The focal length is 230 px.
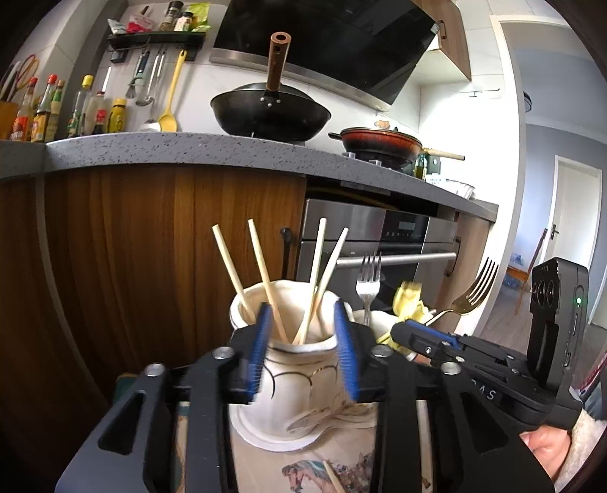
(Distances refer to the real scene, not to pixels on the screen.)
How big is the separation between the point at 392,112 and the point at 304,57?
622 mm

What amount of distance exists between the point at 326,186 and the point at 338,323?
1.305 feet

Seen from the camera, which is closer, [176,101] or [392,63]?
[176,101]

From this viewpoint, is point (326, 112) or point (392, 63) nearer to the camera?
point (326, 112)

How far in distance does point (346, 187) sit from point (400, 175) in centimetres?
14.7

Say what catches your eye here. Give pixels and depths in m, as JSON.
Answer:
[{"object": "cream ceramic holder", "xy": [300, 383], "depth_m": 0.127}, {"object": "wok", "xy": [269, 114], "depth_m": 0.492}]

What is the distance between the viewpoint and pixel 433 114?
1.082 meters

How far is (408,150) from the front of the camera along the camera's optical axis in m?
0.706

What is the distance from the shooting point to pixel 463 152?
963mm

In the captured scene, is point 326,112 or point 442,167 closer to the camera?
point 326,112

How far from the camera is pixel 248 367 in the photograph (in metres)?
0.077

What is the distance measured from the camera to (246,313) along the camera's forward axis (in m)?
0.153

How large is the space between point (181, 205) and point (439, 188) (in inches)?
23.15

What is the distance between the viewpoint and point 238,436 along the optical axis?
170 millimetres

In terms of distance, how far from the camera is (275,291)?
183mm

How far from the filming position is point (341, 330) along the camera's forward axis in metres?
0.103

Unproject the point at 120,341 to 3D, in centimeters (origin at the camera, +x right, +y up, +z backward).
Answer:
(-33.8, -16.8, -30.9)

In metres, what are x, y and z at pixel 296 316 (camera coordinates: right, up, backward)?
(-0.006, -0.054, -0.187)
